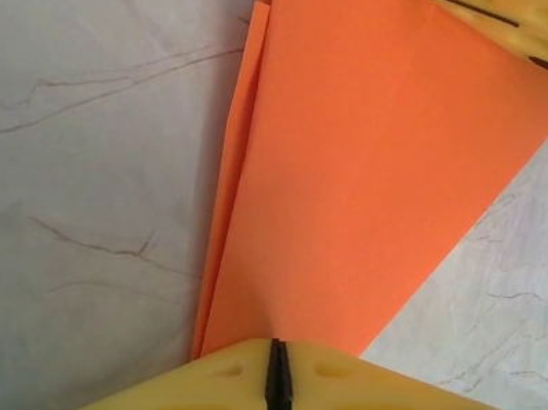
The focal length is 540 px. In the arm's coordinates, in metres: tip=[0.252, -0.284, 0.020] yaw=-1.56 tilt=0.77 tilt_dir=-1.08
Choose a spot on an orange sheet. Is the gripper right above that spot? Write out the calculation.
Orange sheet: pixel (381, 123)
Going straight down, the gripper lands at: (262, 359)
Offset right in the image ≈ 0.026 m
Offset up in the image ≈ 0.041 m
Image right, in the arm's axes = (cos(yaw), sin(yaw)) = (cos(-1.56), sin(-1.56)) = (0.011, -1.000)
Image up, in the arm's axes = (-sin(yaw), cos(yaw)) = (1.000, 0.011)
Move = offset right × image right + offset up × image up = 0.026 × (0.011, -1.000) + 0.041 × (1.000, 0.011) = (0.041, -0.026) m
Goal = tip + move = (0.252, -0.284) + (0.041, -0.026) = (0.293, -0.310) m
Length of the move = √(0.041² + (-0.026)²) = 0.049 m
Lined up (within 0.02 m)? 0.049 ≥ 0.02, so no
